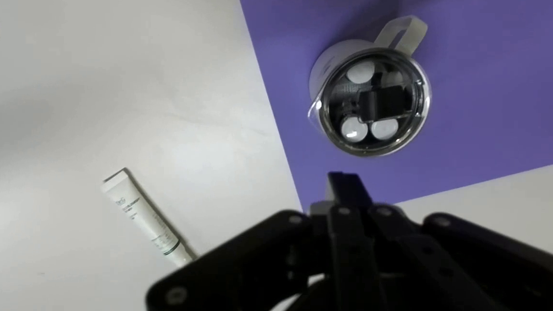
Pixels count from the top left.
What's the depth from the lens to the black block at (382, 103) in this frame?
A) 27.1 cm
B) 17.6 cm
A
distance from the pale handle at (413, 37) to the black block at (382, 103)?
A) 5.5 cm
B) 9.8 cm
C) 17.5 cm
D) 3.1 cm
A
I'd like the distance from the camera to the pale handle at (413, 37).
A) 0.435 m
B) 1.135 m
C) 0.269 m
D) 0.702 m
C
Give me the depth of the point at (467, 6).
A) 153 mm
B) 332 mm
B
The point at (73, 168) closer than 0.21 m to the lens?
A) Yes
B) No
B
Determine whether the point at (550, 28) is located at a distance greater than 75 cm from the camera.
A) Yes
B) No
B
